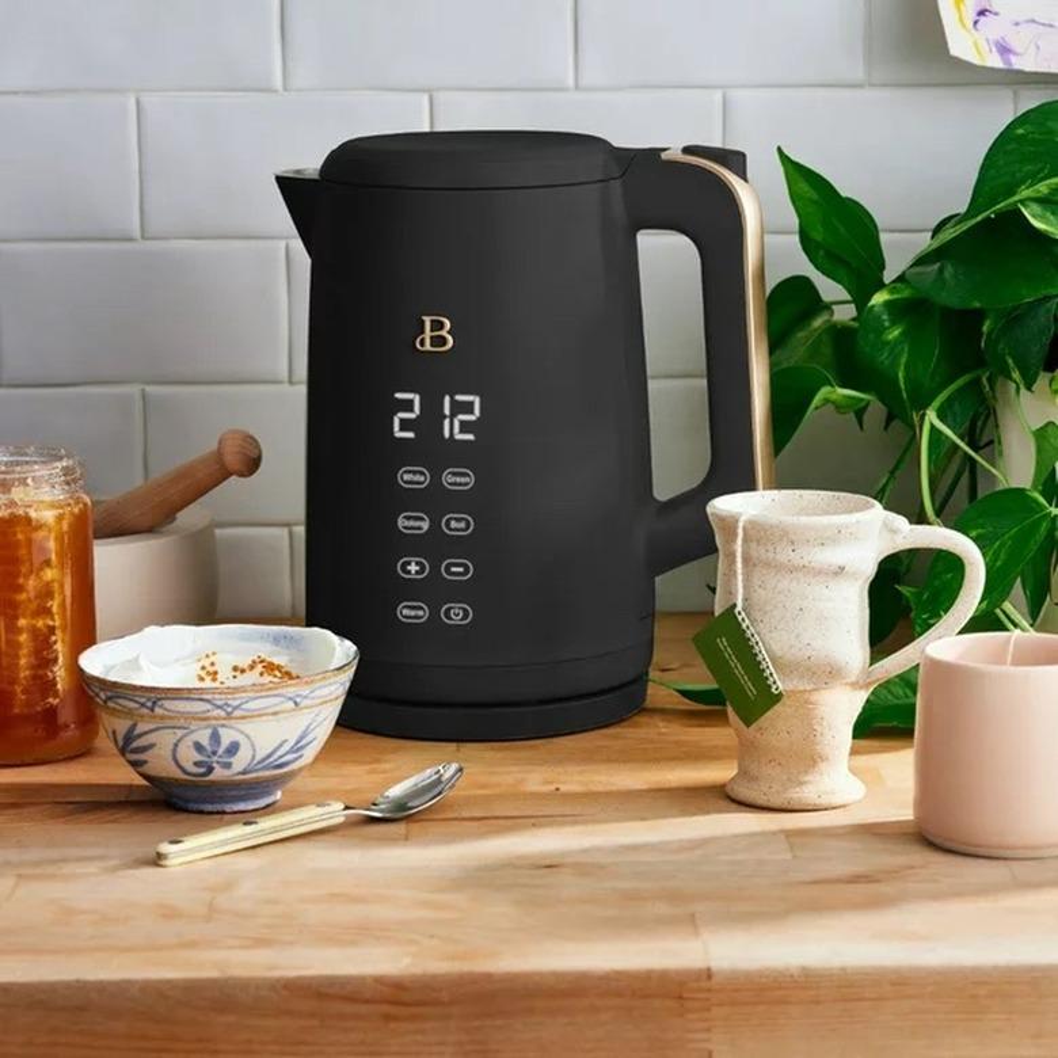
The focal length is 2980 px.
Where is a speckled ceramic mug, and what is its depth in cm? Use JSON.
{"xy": [817, 628], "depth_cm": 115.1}
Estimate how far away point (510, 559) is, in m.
1.243
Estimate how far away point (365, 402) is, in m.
1.251
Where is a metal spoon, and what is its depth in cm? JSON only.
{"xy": [312, 818], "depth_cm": 114.3}
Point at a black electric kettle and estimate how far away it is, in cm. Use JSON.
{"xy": [509, 417], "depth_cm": 123.7}
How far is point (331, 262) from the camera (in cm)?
126.1
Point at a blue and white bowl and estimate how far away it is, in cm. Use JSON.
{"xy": [214, 716], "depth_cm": 113.0}
